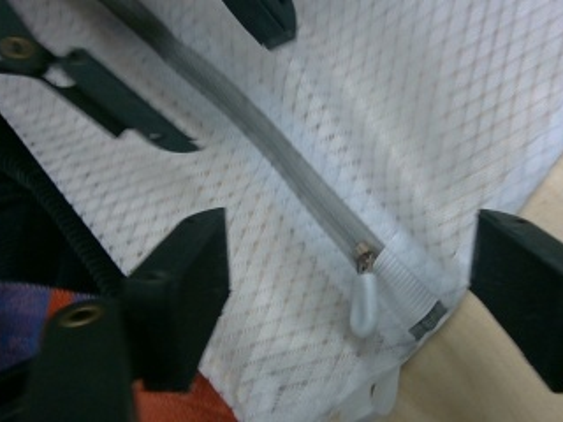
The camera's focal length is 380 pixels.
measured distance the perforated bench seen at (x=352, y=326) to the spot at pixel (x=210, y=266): Can't see any perforated bench
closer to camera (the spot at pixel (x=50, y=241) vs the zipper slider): The zipper slider
